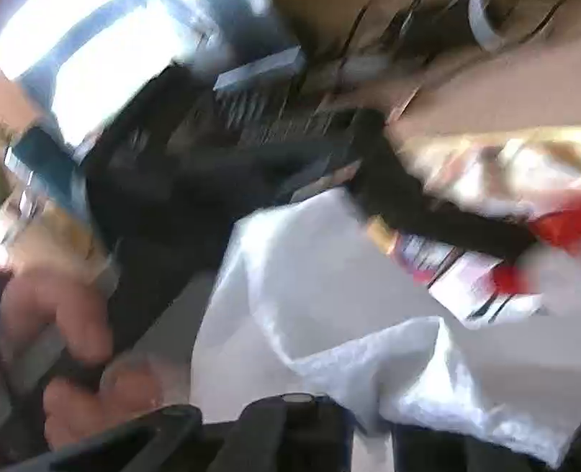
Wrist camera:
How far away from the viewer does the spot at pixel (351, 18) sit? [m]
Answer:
0.59
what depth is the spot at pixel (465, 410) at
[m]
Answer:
0.07
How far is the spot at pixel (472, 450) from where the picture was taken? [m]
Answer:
0.07
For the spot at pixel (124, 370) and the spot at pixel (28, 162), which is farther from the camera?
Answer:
spot at pixel (28, 162)
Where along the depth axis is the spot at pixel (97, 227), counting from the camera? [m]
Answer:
0.21
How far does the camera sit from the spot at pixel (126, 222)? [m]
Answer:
0.20
